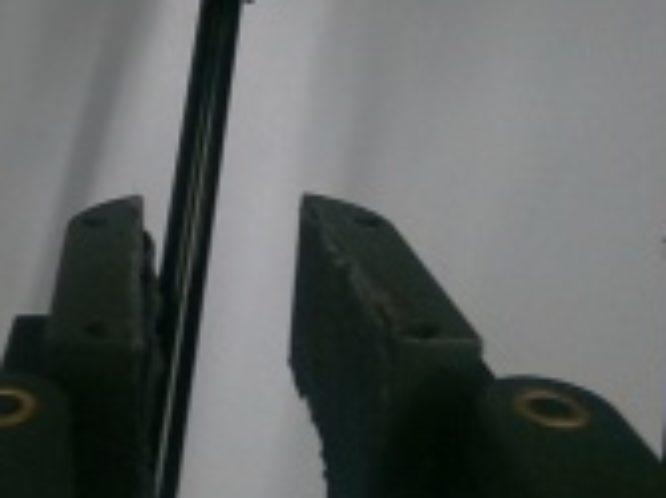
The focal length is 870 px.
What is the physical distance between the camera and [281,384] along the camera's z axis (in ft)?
0.582

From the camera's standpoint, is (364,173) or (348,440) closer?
(348,440)

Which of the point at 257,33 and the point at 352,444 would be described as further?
the point at 257,33

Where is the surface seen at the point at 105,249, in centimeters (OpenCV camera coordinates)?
(-2.4, 0.0, 8.9)

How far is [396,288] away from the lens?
0.086 m

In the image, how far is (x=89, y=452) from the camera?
7.3cm

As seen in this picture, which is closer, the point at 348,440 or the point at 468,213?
the point at 348,440

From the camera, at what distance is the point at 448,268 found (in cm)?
18.9

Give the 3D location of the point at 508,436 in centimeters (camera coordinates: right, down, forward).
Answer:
(1.3, 1.5, 7.3)

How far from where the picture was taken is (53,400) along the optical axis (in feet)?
0.226

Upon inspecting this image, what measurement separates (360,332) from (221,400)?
0.314 ft

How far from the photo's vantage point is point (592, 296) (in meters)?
0.192

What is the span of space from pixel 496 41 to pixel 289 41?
46 millimetres

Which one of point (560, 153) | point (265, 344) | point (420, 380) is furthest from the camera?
point (560, 153)

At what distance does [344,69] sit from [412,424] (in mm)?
128

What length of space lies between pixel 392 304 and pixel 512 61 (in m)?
0.133

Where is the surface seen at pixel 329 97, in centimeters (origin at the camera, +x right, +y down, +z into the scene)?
(-0.1, -3.3, 19.3)

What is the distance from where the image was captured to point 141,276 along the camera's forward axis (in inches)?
3.38

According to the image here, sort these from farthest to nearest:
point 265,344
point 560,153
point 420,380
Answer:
point 560,153 → point 265,344 → point 420,380

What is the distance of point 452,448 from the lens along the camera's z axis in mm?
79

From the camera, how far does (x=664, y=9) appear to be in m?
0.211

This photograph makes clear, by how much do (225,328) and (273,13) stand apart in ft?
0.237
